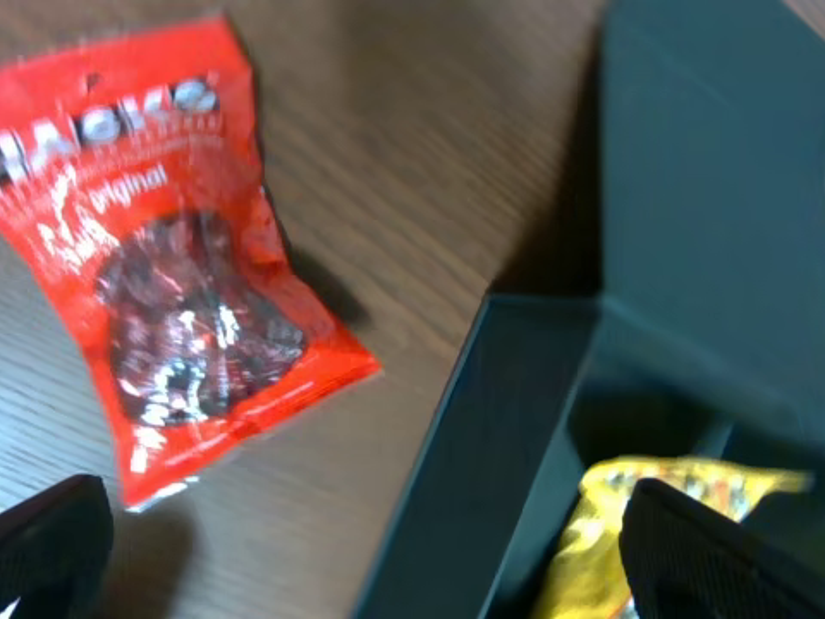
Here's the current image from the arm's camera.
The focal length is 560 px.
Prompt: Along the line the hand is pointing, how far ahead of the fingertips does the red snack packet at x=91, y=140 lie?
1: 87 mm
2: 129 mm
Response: 2

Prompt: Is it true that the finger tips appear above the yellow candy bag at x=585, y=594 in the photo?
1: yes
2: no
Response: 1

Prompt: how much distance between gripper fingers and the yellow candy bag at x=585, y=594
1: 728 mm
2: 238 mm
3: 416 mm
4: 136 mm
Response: 2

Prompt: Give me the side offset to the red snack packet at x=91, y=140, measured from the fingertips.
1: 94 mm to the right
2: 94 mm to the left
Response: 2

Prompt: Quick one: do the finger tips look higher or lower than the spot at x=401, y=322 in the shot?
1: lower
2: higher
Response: 1

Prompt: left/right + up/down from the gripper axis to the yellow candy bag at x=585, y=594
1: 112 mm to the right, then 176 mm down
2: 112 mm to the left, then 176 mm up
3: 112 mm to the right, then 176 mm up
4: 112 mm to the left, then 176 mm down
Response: 1

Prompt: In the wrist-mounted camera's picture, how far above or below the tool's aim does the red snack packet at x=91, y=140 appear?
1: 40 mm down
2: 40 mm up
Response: 2

